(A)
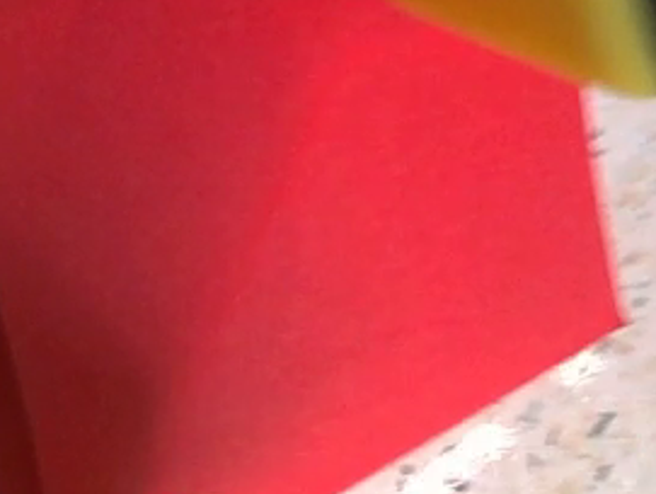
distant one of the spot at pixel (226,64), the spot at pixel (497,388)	The spot at pixel (497,388).
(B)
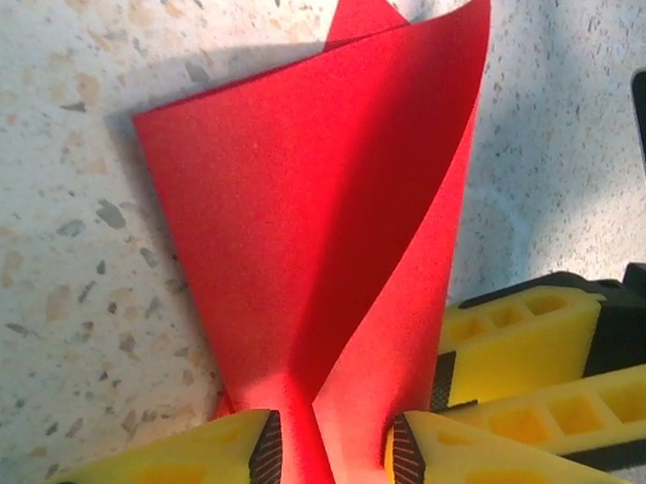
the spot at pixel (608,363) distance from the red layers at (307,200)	9.9 cm.
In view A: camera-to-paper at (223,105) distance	10.4 cm.
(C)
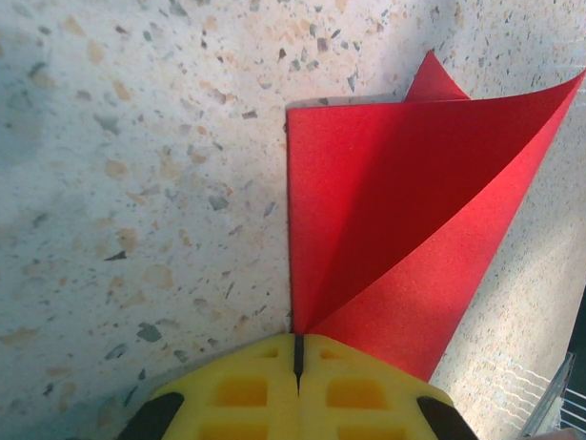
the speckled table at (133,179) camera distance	5.9 cm.
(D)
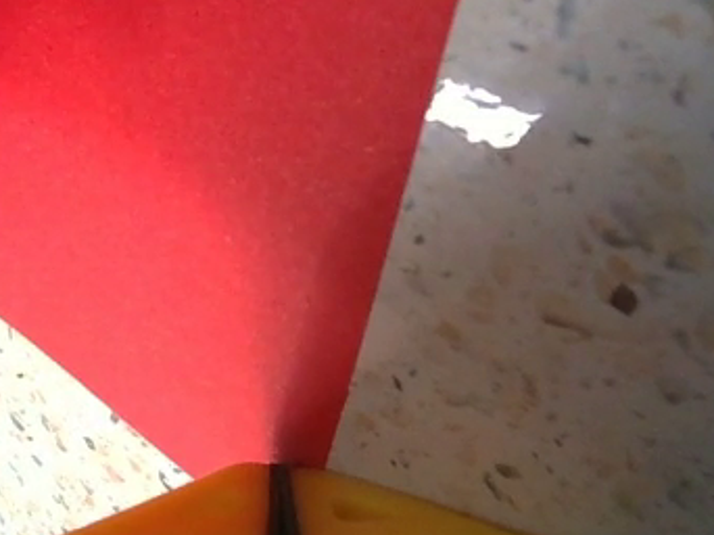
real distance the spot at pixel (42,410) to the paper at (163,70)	7.5 cm.
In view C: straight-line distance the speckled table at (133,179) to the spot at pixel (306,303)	5.1 cm.
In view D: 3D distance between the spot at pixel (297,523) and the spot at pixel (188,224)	3.0 cm.
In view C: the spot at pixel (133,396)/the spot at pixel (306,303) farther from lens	The spot at pixel (306,303).
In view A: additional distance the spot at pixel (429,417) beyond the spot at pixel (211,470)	2.2 cm.
